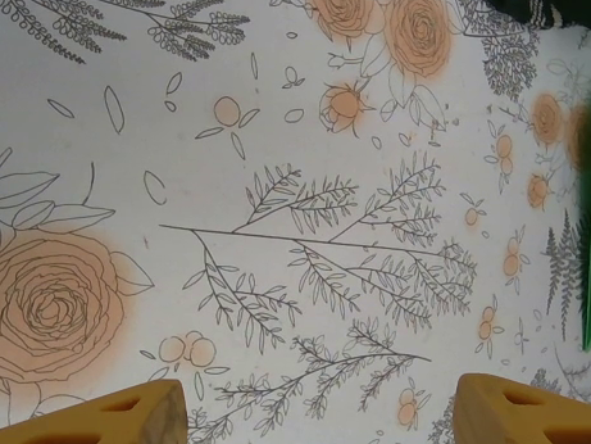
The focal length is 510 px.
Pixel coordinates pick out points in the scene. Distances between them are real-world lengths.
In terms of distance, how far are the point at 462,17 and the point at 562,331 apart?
19.1 centimetres

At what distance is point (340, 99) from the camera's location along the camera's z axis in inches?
7.38

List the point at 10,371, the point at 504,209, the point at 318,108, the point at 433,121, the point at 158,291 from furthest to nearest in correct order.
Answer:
the point at 504,209 > the point at 433,121 > the point at 318,108 > the point at 158,291 > the point at 10,371

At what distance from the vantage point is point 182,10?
15.1 centimetres

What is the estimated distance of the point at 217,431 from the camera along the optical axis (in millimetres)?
168

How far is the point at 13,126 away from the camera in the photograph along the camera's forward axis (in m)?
0.13

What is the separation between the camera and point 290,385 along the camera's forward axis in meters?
0.18

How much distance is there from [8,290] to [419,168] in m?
0.16

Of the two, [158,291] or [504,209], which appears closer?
[158,291]

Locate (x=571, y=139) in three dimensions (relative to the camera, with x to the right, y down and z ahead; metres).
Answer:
(0.159, -0.048, 0.285)

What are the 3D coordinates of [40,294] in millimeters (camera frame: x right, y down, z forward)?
(-68, 19, 135)

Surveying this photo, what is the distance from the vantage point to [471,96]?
23.1 centimetres

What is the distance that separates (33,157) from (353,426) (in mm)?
152

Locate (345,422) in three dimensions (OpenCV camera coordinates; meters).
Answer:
(0.020, 0.079, 0.200)

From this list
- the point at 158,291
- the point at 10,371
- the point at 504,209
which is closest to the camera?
the point at 10,371

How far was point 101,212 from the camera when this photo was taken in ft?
0.47

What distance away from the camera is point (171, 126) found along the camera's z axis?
0.15 metres

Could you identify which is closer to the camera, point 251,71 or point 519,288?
point 251,71

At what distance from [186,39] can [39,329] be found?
0.304 ft

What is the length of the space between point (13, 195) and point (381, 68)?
137 millimetres

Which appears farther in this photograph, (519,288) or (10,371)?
(519,288)

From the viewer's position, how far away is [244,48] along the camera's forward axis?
0.537ft

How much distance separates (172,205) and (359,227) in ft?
0.25
